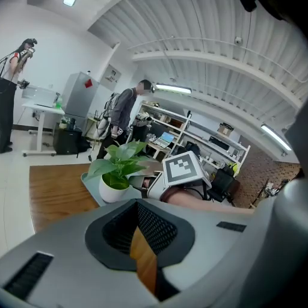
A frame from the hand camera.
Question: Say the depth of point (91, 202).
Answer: Around 22.2 cm.

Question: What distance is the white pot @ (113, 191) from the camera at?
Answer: I'd say 22.9 cm.

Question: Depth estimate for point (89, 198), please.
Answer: I'd estimate 23.2 cm.

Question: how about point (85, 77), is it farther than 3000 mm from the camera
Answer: nope

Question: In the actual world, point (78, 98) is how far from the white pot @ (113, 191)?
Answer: Roughly 201.1 cm.

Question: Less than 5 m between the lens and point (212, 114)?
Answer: yep

